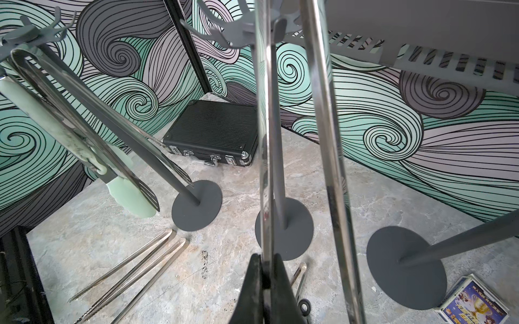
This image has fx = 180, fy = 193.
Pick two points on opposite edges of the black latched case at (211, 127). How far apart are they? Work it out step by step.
Real span ≈ 22.4 cm
Opposite edges: (207, 164), (214, 101)
Span in pixels = √((214 − 207)² + (164 − 101)²) = 63 px
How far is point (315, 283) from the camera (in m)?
0.38
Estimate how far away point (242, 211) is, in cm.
47.9
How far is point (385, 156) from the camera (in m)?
0.49
